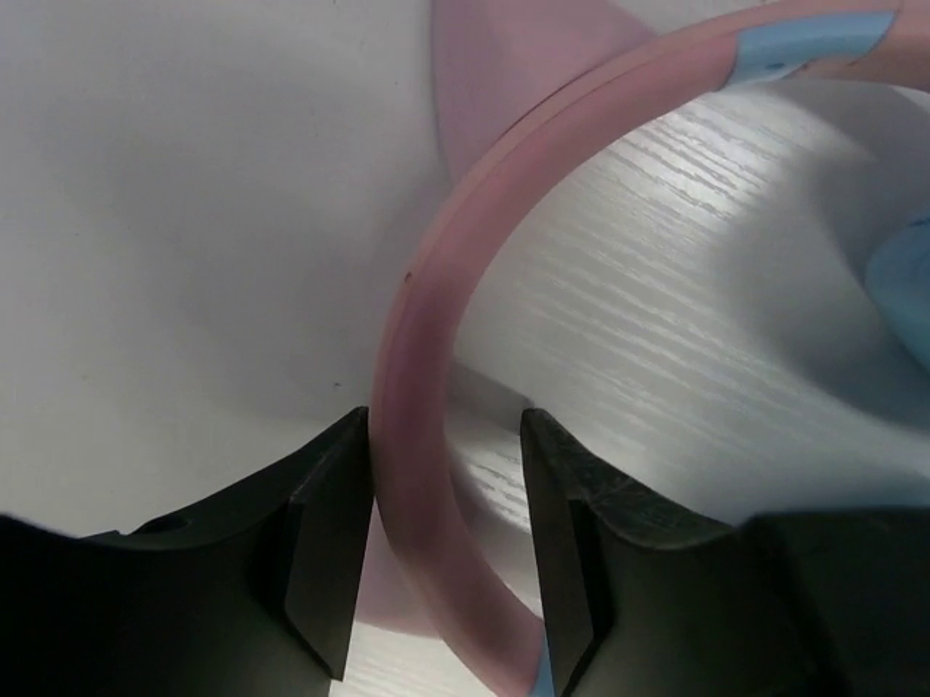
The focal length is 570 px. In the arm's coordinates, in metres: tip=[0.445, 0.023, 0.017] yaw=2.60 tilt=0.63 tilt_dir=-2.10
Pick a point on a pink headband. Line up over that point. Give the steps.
Pink headband: pixel (423, 334)
Spot straight below the gripper: (447, 418)
Error right in the image ≈ -0.004 m
Error up in the image ≈ 0.026 m
Image right, in the arm's axes = (cos(yaw), sin(yaw)) = (cos(2.60), sin(2.60)) = (-0.857, 0.516)
Image up, in the arm's axes = (-sin(yaw), cos(yaw)) = (-0.516, -0.857)
Move = error right × image right + error up × image up = -0.004 × (-0.857, 0.516) + 0.026 × (-0.516, -0.857) = (-0.010, -0.024) m
New position = tip + move = (0.445, 0.023) + (-0.010, -0.024) = (0.435, -0.001) m
Length of the move = √((-0.010)² + (-0.024)²) = 0.026 m
Lined up before the move (within 0.02 m)? 0.026 ≥ 0.02, so no
